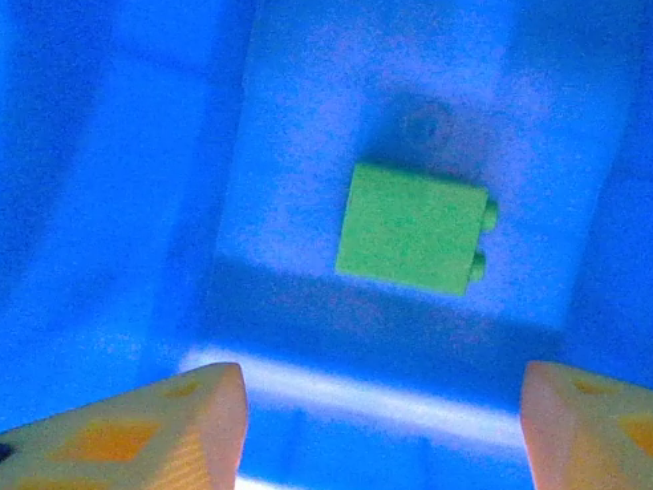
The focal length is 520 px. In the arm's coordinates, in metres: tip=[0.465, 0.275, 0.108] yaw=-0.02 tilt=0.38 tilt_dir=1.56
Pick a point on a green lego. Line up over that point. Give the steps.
Green lego: pixel (413, 226)
Where the gripper would land: (381, 274)
Error right in the image ≈ 0.009 m
Error up in the image ≈ 0.021 m
Image right, in the arm's axes = (cos(yaw), sin(yaw)) = (cos(-0.02), sin(-0.02)) = (1.000, -0.020)
Image up, in the arm's axes = (-sin(yaw), cos(yaw)) = (0.020, 1.000)
Move = error right · image right + error up · image up = 0.009 · (1.000, -0.020) + 0.021 · (0.020, 1.000) = (0.009, 0.021) m
Target = tip + move = (0.465, 0.275) + (0.009, 0.021) = (0.474, 0.296) m
Length of the move = √(0.009² + 0.021²) = 0.023 m
Lined up to begin with (within 0.02 m)? 0.023 ≥ 0.02, so no
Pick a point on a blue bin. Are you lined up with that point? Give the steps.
Blue bin: pixel (185, 47)
Where the gripper would land: (381, 274)
Error right in the image ≈ -0.046 m
Error up in the image ≈ 0.068 m
Image right, in the arm's axes = (cos(yaw), sin(yaw)) = (cos(-0.02), sin(-0.02)) = (1.000, -0.020)
Image up, in the arm's axes = (-sin(yaw), cos(yaw)) = (0.020, 1.000)
Move = error right · image right + error up · image up = -0.046 · (1.000, -0.020) + 0.068 · (0.020, 1.000) = (-0.045, 0.069) m
Target = tip + move = (0.465, 0.275) + (-0.045, 0.069) = (0.420, 0.344) m
Length of the move = √((-0.045)² + 0.069²) = 0.082 m
Lined up (within 0.02 m)? 0.082 ≥ 0.02, so no
